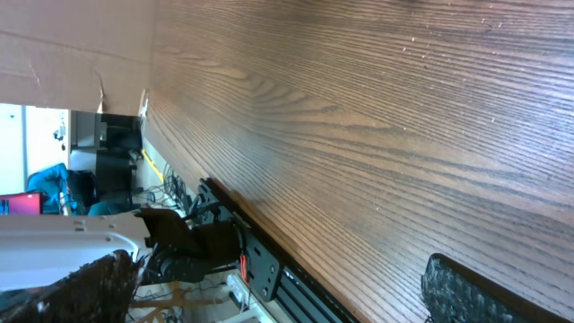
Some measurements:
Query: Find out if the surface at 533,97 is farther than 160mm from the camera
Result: yes
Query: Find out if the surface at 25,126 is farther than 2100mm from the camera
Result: yes
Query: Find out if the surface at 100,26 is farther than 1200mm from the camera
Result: no
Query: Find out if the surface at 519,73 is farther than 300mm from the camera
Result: no
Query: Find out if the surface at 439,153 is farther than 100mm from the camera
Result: yes
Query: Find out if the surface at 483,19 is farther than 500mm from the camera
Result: no
